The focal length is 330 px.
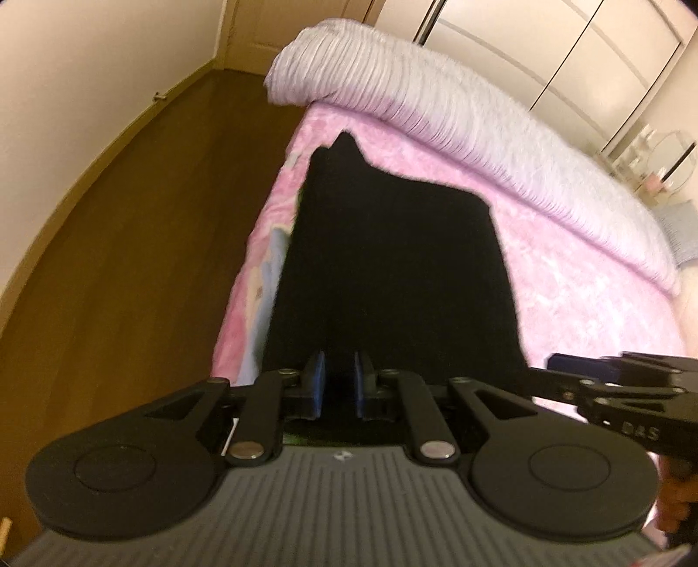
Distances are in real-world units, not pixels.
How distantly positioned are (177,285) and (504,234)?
2.891 ft

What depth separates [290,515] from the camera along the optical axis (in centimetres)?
4.4

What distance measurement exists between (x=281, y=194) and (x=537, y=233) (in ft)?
2.086

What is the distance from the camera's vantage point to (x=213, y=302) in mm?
895

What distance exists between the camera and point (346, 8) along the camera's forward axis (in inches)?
51.56

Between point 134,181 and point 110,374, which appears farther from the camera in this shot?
point 134,181

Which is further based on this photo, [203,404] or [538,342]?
[538,342]

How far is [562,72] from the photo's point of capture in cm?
139.4

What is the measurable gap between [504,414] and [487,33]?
6.767ft

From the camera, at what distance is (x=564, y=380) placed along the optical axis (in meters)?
0.180

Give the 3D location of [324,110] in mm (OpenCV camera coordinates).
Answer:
(-40, -355, 616)

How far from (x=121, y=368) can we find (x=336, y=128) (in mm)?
788

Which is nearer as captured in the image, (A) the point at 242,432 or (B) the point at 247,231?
(A) the point at 242,432

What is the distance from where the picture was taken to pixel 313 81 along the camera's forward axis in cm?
58.9

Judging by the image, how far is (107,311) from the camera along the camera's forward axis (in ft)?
2.471

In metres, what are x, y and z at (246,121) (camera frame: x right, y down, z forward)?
(-0.457, -0.755, 1.370)

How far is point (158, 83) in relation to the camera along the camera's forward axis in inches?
42.52
